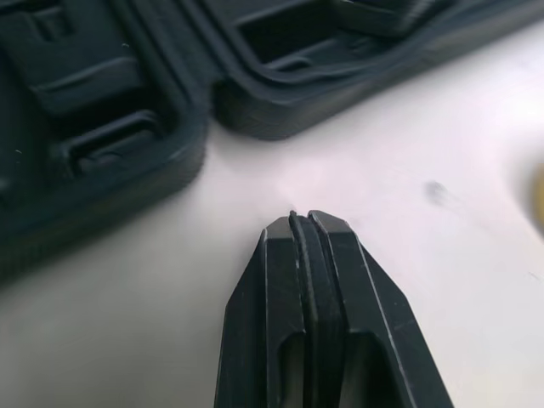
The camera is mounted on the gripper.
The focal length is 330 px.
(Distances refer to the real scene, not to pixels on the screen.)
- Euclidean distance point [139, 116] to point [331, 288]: 7 cm
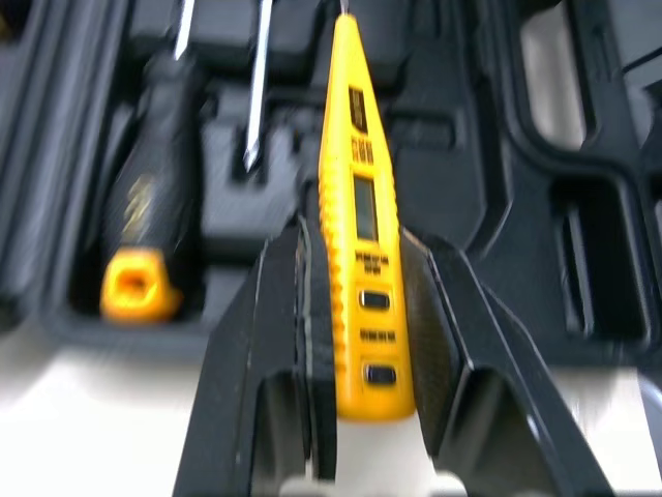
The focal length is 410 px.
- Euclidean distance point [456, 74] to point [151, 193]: 12 cm
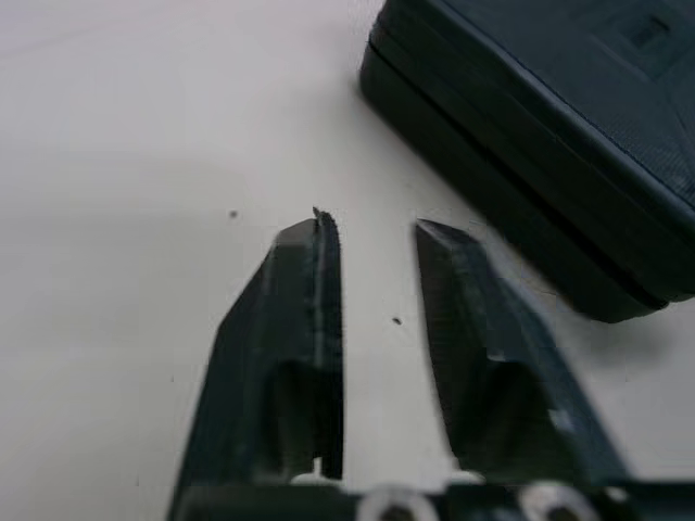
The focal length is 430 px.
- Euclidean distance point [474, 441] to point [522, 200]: 16 cm
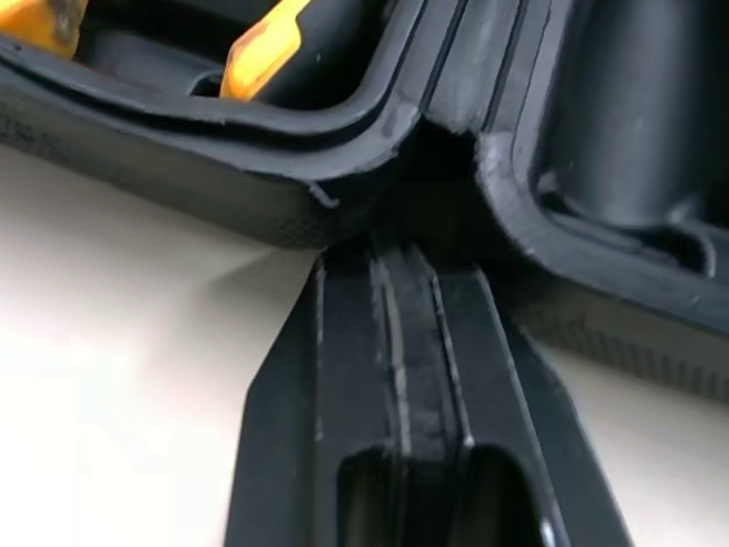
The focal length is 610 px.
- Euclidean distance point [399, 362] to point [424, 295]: 1 cm
